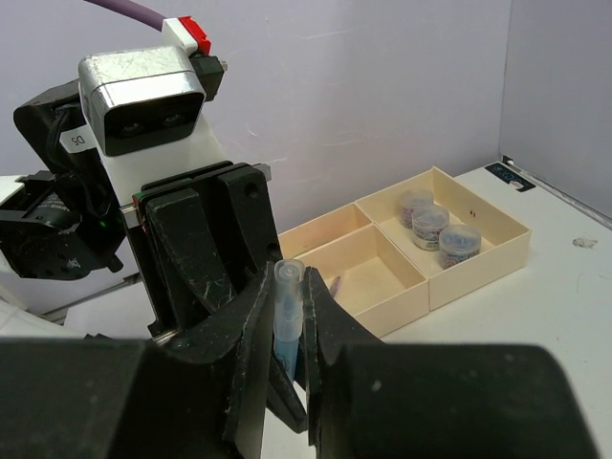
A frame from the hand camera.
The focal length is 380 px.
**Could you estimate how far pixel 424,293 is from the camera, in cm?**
approx. 50.1 centimeters

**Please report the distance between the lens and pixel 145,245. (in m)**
approx. 0.187 meters

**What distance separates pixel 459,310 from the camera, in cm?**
approx. 52.7 centimeters

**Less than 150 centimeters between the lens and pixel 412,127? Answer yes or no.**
yes

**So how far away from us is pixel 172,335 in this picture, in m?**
approx. 0.209 meters

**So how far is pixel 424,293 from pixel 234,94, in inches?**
approx. 16.8 inches

